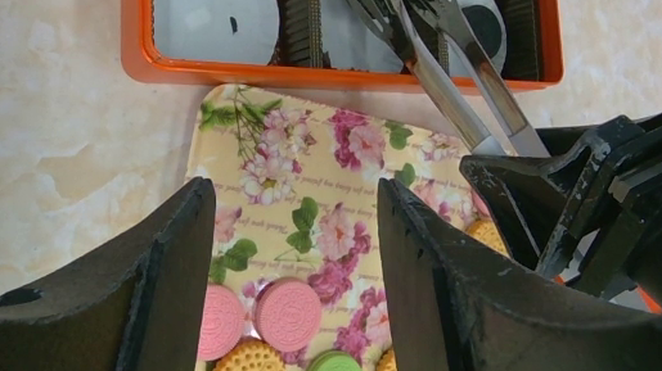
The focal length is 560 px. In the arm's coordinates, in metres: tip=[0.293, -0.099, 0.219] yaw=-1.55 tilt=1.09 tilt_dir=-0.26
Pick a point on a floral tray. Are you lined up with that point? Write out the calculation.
Floral tray: pixel (295, 155)
Going straight down, the gripper lands at: (133, 195)
Error right in the image ~ 0.105 m
Error up in the image ~ 0.027 m
Image right, in the arm's axes = (cos(yaw), sin(yaw)) = (cos(-1.55), sin(-1.55)) = (0.021, -1.000)
Image up, in the arm's axes = (-sin(yaw), cos(yaw)) = (1.000, 0.021)
Move = error right * image right + error up * image up = 0.105 * (0.021, -1.000) + 0.027 * (1.000, 0.021) = (0.029, -0.104) m
Target = tip + move = (0.293, -0.099) + (0.029, -0.104) = (0.322, -0.203) m
Distance to move = sqrt(0.029**2 + (-0.104)**2) = 0.108 m
Lined up (within 0.02 m)? 0.108 >= 0.02, so no
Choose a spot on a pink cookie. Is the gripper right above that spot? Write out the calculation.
Pink cookie: pixel (287, 311)
Going straight down, the gripper lands at: (133, 195)
Error right in the image ~ 0.098 m
Error up in the image ~ -0.073 m
Image right, in the arm's axes = (cos(yaw), sin(yaw)) = (cos(-1.55), sin(-1.55)) = (0.021, -1.000)
Image up, in the arm's axes = (-sin(yaw), cos(yaw)) = (1.000, 0.021)
Move = error right * image right + error up * image up = 0.098 * (0.021, -1.000) + (-0.073) * (1.000, 0.021) = (-0.071, -0.100) m
Target = tip + move = (0.293, -0.099) + (-0.071, -0.100) = (0.222, -0.199) m
Distance to move = sqrt((-0.071)**2 + (-0.100)**2) = 0.123 m
Lined up (within 0.02 m)? 0.123 >= 0.02, so no
